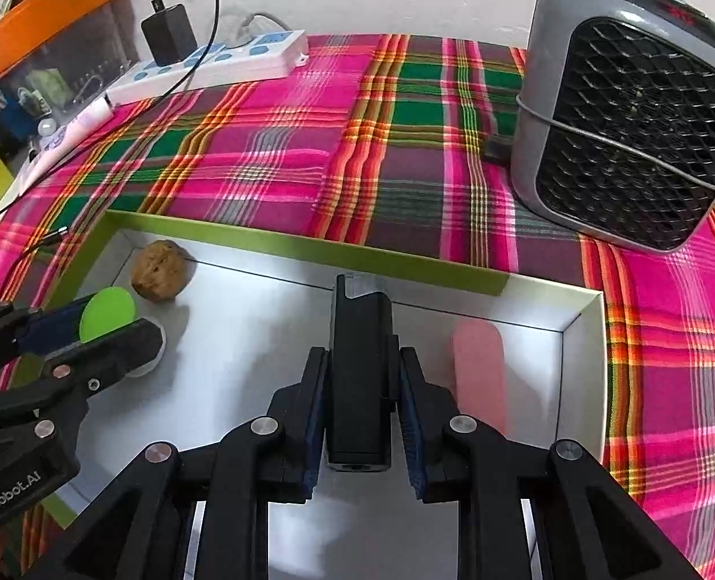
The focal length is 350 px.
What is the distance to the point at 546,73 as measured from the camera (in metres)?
0.105

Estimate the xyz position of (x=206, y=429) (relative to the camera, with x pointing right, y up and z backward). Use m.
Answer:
(-0.062, -0.059, -0.129)

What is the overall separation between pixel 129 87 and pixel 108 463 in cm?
38.7

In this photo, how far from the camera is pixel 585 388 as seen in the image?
0.333ft

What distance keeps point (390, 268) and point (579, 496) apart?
0.320 ft

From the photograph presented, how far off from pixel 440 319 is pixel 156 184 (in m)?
0.210

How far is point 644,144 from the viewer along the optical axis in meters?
0.099

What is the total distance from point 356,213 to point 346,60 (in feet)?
0.690

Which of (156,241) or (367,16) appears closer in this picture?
(156,241)

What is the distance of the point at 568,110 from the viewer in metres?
0.108

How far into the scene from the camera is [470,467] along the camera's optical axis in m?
0.068

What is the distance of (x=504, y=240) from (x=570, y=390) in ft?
0.267

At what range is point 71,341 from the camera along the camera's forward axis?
4.73 inches

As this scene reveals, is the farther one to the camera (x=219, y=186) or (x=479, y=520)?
(x=219, y=186)

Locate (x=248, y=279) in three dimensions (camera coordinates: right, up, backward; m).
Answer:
(-0.052, 0.005, -0.163)

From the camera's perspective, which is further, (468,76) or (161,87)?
(161,87)

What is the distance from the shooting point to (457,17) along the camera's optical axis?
0.321m

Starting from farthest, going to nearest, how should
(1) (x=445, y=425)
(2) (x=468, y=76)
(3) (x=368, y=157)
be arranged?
(2) (x=468, y=76) → (3) (x=368, y=157) → (1) (x=445, y=425)

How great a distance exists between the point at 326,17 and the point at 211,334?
1.385ft

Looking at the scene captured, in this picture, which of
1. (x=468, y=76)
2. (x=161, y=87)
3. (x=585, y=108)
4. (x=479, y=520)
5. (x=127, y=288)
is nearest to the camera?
(x=479, y=520)

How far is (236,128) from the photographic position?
233 mm

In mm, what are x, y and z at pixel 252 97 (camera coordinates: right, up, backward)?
(-91, 164, -260)

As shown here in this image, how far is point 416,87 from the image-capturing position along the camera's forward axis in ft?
0.814
